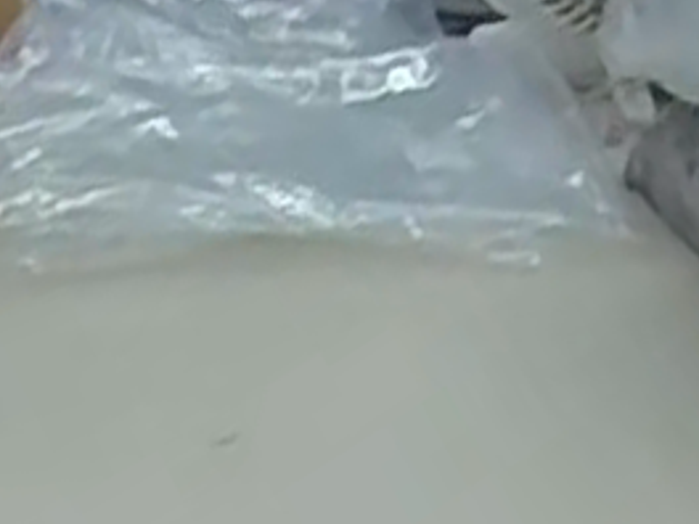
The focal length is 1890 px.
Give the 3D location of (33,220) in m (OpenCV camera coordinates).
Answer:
(-0.180, -0.023, 1.076)

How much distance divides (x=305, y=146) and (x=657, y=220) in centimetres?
22.3

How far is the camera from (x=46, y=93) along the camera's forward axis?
4.115ft

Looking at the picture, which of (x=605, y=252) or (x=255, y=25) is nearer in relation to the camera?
(x=605, y=252)

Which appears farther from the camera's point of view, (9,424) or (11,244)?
(11,244)

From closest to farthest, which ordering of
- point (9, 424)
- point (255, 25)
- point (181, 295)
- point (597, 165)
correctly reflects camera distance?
point (9, 424) < point (181, 295) < point (597, 165) < point (255, 25)

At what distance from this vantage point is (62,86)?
1.268 metres

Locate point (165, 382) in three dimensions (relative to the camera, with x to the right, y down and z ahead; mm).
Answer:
(-96, 63, 988)

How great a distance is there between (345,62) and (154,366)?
1.217 ft

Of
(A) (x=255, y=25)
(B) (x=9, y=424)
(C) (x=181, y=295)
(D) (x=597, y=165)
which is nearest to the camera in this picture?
(B) (x=9, y=424)

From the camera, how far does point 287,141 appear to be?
1.201 m

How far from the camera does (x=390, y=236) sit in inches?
43.41

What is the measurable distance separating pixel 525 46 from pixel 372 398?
1.305 ft

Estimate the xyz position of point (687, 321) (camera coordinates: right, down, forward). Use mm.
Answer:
(186, 33, 1048)

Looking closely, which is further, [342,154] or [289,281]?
[342,154]

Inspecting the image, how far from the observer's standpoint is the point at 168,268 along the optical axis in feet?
3.512

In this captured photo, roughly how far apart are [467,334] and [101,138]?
275 millimetres

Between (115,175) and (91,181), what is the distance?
15 millimetres

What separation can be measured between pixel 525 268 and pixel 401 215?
0.081 m

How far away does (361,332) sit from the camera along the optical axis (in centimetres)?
104.5

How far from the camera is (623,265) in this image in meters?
1.090

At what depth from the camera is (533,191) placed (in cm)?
114.9

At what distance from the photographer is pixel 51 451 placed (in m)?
0.940
